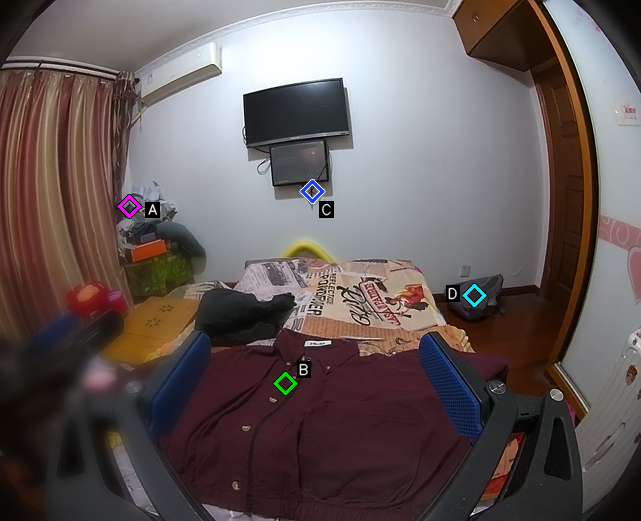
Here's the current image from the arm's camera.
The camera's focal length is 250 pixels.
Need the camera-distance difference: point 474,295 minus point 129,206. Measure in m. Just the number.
-0.36
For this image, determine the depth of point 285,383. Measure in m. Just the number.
0.44
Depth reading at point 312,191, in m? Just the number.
1.72
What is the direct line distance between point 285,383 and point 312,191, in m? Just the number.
1.49
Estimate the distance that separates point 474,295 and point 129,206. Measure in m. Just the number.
2.94
